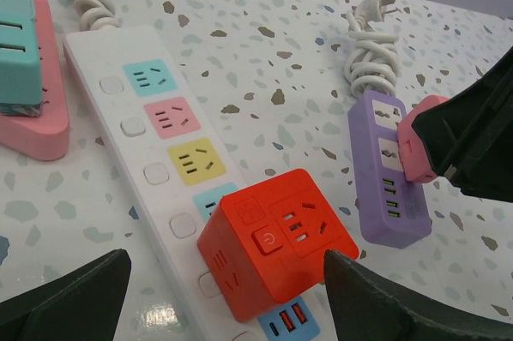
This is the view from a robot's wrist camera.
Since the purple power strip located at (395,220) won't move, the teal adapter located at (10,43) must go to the right in the image to meet it.
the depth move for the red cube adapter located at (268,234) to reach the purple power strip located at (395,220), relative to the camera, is farther
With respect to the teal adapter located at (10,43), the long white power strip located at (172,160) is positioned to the right in the frame.
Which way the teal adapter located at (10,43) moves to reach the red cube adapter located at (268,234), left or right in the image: right.
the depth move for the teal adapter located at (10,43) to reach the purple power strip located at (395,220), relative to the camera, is farther
